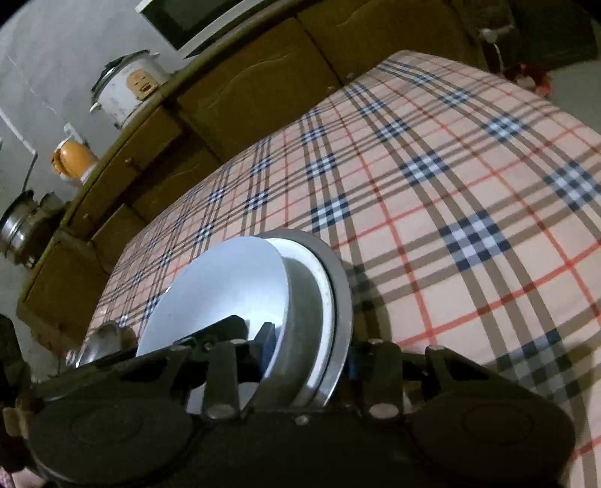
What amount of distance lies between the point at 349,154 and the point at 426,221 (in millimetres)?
161

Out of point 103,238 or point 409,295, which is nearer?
point 409,295

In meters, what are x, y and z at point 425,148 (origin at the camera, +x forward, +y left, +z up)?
(0.245, -0.123, 0.114)

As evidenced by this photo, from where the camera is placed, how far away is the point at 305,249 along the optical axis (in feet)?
0.490

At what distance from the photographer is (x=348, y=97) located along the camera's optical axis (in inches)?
17.00

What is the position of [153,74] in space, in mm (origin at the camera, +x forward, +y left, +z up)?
(676, 497, 629)

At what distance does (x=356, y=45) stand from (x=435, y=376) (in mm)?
677

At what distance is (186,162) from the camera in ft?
2.356

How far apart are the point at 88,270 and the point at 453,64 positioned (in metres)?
1.384

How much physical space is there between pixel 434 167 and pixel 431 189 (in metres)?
0.030

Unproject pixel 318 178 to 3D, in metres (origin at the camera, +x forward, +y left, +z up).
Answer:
(0.321, -0.019, 0.099)

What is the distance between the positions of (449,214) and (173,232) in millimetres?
469

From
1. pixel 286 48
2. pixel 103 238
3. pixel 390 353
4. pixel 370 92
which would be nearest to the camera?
pixel 390 353

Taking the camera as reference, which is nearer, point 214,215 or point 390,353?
point 390,353

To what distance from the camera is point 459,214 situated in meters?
0.180

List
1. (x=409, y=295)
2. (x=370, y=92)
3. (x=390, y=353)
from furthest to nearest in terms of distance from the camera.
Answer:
1. (x=370, y=92)
2. (x=409, y=295)
3. (x=390, y=353)

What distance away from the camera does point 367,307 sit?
18.1 centimetres

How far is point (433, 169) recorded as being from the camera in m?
0.222

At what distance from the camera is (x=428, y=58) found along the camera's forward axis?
0.369m

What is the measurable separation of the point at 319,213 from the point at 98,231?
3.321 feet

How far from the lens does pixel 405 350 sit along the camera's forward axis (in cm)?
14.8

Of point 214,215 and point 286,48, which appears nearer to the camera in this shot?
point 214,215

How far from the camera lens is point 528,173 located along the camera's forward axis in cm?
15.7
